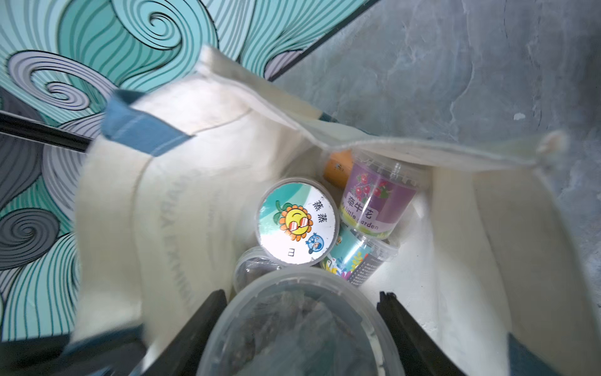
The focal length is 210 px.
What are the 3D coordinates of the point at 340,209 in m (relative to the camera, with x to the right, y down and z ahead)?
(0.033, 0.021, 0.201)

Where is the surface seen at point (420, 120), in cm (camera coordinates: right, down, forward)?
(14.3, -7.6, 26.2)

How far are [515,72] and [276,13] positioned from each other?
35.8 cm

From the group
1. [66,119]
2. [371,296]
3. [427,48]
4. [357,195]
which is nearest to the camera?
[357,195]

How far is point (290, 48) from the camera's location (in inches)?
16.77

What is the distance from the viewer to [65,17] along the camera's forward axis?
350 mm

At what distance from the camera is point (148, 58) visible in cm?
42.0

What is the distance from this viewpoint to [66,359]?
118 mm

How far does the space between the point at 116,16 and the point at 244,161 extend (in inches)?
15.74

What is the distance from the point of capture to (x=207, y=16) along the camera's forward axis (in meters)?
0.368

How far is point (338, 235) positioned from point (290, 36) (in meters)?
0.380

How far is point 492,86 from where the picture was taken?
0.230 m

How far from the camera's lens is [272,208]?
19.8 cm

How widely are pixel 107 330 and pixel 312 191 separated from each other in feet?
0.541

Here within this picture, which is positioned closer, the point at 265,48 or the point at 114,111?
the point at 114,111

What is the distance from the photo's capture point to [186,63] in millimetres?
434

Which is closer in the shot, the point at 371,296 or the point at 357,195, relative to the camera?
the point at 357,195

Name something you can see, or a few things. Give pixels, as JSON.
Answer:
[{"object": "clear-lidded jar", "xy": [293, 331]}]
